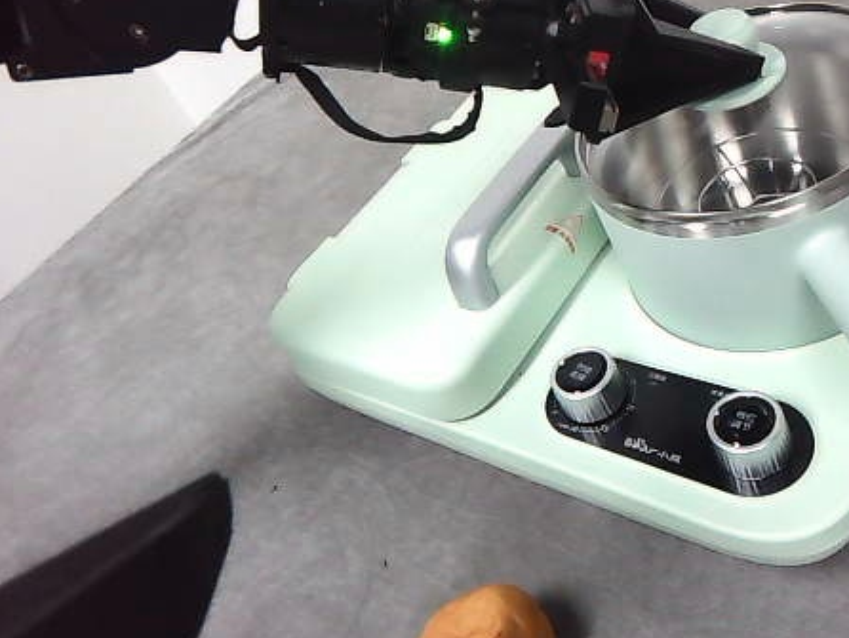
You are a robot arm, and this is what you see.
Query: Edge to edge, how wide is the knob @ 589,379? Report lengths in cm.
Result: 3.3 cm.
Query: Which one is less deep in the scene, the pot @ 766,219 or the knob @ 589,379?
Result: The pot.
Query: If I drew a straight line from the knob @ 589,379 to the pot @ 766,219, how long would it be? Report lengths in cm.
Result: 11.9 cm.
